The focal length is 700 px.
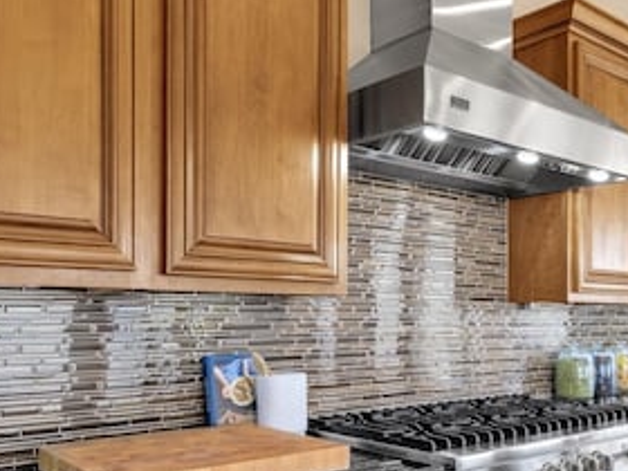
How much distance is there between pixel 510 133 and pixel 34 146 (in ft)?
4.45

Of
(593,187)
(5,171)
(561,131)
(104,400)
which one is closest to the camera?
(5,171)

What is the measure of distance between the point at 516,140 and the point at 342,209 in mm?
602

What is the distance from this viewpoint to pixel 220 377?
2021 mm

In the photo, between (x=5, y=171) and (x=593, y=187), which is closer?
(x=5, y=171)

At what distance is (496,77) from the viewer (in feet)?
7.42

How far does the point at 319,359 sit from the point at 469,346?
0.80 m

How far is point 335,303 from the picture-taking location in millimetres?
2418

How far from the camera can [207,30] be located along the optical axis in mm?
1782

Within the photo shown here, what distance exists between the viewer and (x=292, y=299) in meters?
2.32

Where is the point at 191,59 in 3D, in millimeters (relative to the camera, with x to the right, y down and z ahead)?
(-293, -414, 1739)

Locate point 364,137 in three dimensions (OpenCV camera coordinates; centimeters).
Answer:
(15, -28, 213)

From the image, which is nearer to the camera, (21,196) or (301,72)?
(21,196)

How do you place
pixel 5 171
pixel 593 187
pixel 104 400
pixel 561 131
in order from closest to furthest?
pixel 5 171 < pixel 104 400 < pixel 561 131 < pixel 593 187

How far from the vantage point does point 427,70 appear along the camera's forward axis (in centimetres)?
197

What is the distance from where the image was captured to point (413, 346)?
265cm

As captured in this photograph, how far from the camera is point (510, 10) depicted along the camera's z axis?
2736mm

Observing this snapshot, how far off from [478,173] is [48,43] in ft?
5.42

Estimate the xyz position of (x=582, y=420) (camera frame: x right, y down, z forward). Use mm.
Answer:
(872, 604, 2225)

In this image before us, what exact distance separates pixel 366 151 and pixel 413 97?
370 millimetres

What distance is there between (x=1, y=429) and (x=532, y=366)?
89.7 inches

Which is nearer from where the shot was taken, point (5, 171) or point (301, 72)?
point (5, 171)

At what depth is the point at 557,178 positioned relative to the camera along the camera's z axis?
274 cm
